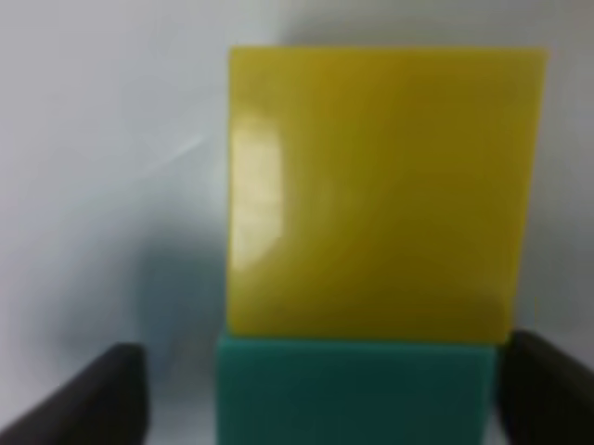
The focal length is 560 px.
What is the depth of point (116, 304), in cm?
13.1
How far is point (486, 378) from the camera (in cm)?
9.5
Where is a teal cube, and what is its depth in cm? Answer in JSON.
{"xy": [353, 389], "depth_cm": 9.7}
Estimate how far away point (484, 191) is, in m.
0.090
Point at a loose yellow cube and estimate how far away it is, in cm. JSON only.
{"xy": [380, 195], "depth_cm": 9.1}
